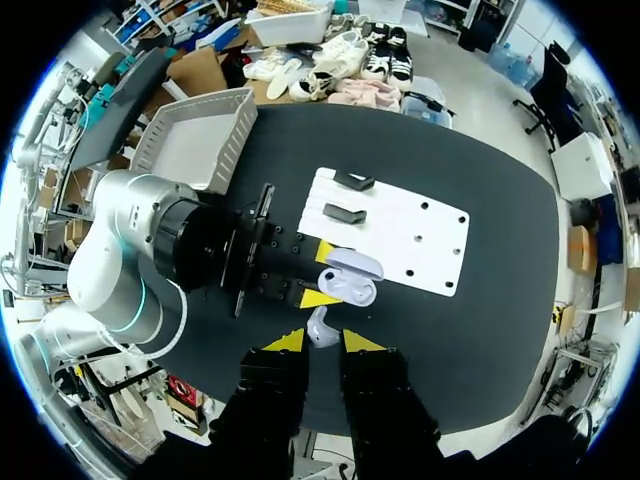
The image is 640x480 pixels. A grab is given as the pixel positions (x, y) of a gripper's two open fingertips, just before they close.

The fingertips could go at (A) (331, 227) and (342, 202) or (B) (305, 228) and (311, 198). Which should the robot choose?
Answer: A

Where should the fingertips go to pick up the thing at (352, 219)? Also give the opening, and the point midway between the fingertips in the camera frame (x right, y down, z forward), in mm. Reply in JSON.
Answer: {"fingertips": [[341, 229], [347, 205]], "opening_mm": 42, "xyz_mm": [33, -55, 343]}

